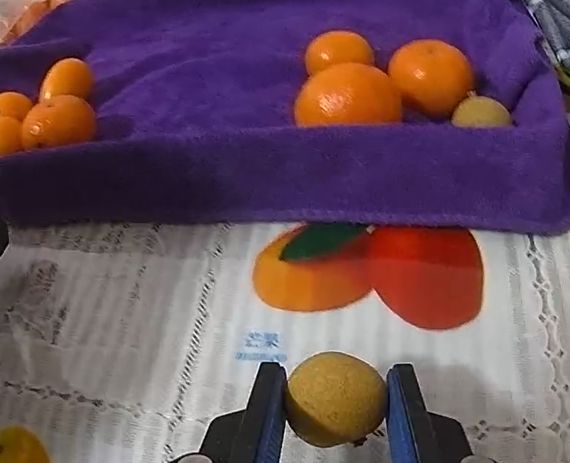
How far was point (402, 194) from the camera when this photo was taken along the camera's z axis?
0.549 ft

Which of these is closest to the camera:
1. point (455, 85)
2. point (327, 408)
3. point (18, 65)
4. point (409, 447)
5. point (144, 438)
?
point (409, 447)

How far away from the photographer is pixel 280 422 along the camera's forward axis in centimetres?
9.9

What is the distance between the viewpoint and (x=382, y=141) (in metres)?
0.160

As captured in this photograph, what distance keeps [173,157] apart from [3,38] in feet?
0.993

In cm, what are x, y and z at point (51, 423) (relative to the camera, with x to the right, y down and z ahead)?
(-8.6, 6.7, 14.5)

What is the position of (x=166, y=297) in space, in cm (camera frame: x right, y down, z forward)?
(-4.5, 2.4, 17.3)

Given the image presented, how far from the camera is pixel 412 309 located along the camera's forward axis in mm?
154

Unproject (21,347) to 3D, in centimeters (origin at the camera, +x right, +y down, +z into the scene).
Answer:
(-10.9, 4.5, 16.8)

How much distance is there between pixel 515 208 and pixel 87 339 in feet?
0.549

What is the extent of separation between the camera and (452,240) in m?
0.169

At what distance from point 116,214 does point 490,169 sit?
15.2 cm

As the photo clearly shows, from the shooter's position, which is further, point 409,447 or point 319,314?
point 319,314

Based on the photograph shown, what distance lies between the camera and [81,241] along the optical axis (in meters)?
0.200

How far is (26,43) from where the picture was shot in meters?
0.297

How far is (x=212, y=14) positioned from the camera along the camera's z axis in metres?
0.322

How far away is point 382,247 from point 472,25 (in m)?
0.160

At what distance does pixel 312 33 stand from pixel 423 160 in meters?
0.161

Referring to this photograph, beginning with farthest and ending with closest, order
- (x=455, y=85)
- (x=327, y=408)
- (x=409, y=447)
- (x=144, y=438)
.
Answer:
1. (x=455, y=85)
2. (x=144, y=438)
3. (x=327, y=408)
4. (x=409, y=447)

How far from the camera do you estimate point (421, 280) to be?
16.1 centimetres

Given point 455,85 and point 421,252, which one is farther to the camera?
point 455,85

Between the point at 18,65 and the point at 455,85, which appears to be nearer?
the point at 455,85

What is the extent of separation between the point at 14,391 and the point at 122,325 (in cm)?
5.4
